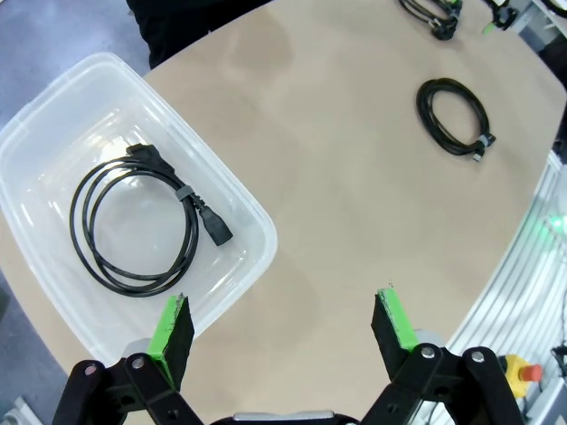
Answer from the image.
the surface at column 543, row 294 compared to the surface at column 216, row 259, nearer: The surface at column 216, row 259
d(the surface at column 452, row 166, the surface at column 439, row 184): 4 centimeters
farther target (the surface at column 201, row 379, the surface at column 439, row 184): The surface at column 439, row 184
camera distance the surface at column 452, row 166 minus the surface at column 344, row 375: 10 centimeters
the surface at column 418, row 269 z distance from camera: 42 centimeters
the surface at column 418, row 269 to the surface at column 543, row 294 dist: 50 centimeters
range the surface at column 216, row 259 to the surface at column 344, row 375: 22 centimeters
